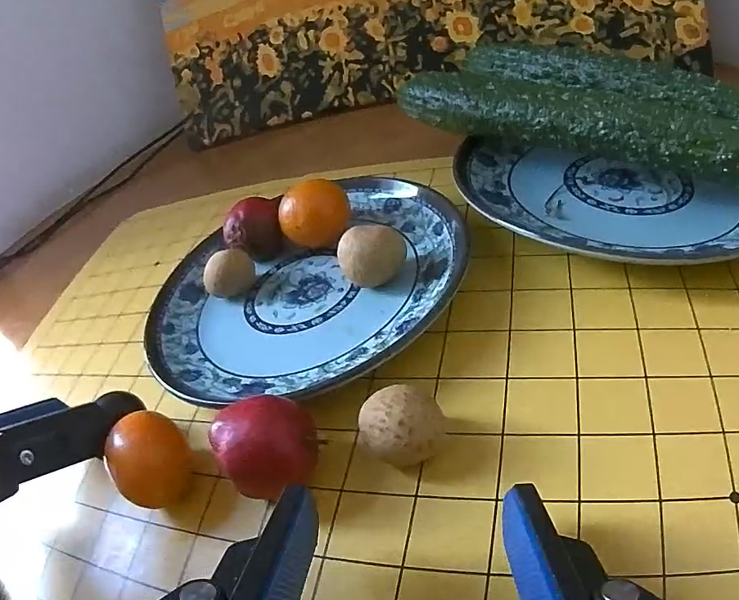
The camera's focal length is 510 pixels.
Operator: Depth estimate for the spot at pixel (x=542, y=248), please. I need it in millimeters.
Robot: 195
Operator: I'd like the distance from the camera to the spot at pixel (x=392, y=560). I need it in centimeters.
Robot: 11.7
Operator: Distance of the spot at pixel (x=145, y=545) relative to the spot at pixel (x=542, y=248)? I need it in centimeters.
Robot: 18.3
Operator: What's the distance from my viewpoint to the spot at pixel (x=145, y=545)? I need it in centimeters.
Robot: 13.8
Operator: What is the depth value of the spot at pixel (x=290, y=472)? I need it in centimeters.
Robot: 12.9
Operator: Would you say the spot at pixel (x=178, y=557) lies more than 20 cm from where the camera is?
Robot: no
